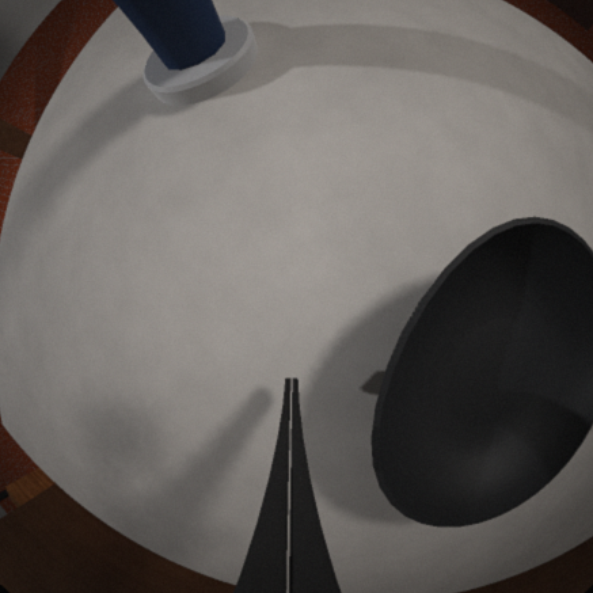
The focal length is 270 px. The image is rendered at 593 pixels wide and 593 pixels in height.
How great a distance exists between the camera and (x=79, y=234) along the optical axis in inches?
6.18

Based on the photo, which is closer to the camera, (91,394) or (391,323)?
(391,323)

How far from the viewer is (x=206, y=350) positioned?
0.15 meters

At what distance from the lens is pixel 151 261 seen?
0.496 feet

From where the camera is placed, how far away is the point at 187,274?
5.87 inches

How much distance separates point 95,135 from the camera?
0.15 metres

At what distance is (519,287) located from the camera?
0.403ft

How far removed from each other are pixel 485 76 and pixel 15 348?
1.681 feet

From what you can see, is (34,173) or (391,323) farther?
(34,173)

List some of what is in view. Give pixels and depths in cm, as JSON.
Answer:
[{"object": "bowl", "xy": [495, 376], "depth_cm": 13.1}]

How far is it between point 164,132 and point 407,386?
22.0 centimetres

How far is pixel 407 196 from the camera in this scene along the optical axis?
13.6 cm

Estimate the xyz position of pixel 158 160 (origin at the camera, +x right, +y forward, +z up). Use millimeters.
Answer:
(-94, 149, 89)

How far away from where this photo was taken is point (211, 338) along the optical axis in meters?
0.15

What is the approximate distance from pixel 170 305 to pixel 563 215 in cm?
28.6

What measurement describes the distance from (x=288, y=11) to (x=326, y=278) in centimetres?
23.0

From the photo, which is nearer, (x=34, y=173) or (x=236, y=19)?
(x=236, y=19)

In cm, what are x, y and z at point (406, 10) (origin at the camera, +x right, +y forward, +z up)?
(10.0, 12.5, 25.0)
